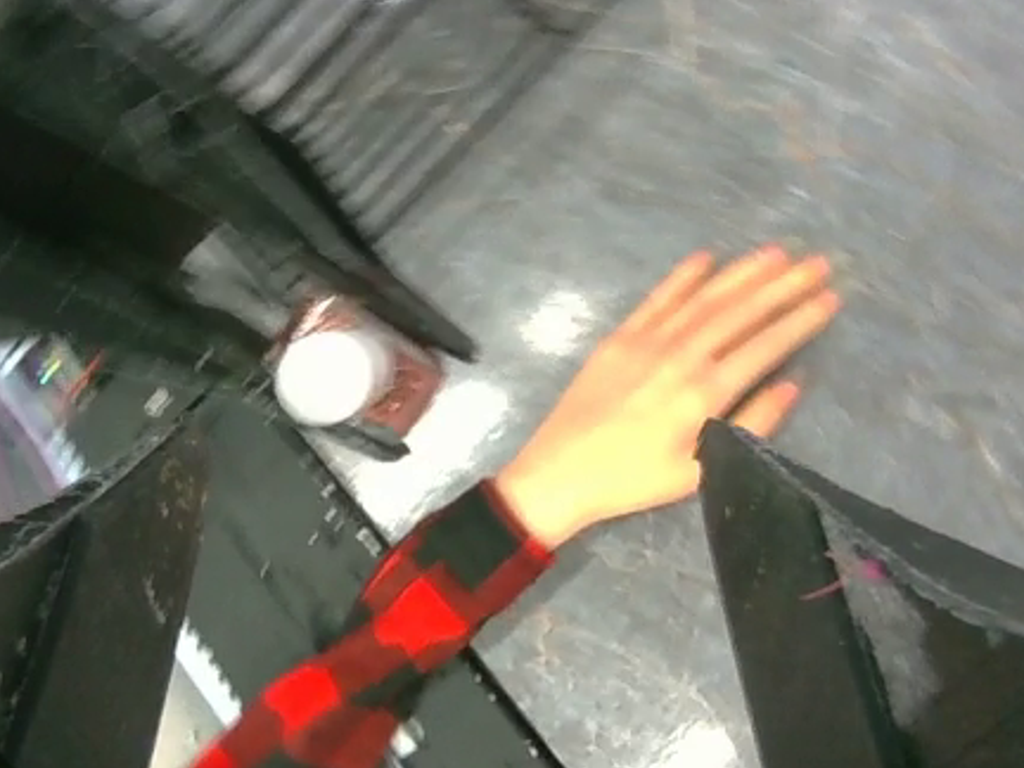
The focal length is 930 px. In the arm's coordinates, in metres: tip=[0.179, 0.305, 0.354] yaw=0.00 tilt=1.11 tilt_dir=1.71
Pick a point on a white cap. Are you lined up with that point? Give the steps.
White cap: pixel (330, 373)
Going straight down, the gripper lands at: (642, 499)
Gap right in the picture ~ -0.022 m
Gap up in the picture ~ 0.013 m
Picture right, in the arm's axes = (cos(yaw), sin(yaw)) = (cos(0.00), sin(0.00)) = (1.000, 0.000)
Picture up, in the arm's axes = (-sin(yaw), cos(yaw)) = (0.000, 1.000)
Move = gap right * picture right + gap up * picture up = -0.022 * (1.000, 0.000) + 0.013 * (0.000, 1.000) = (-0.022, 0.013) m
Target = tip + move = (0.179, 0.305) + (-0.022, 0.013) = (0.157, 0.318) m
Length of the move = sqrt((-0.022)**2 + 0.013**2) = 0.026 m
Lined up (within 0.02 m)? 0.026 >= 0.02, so no
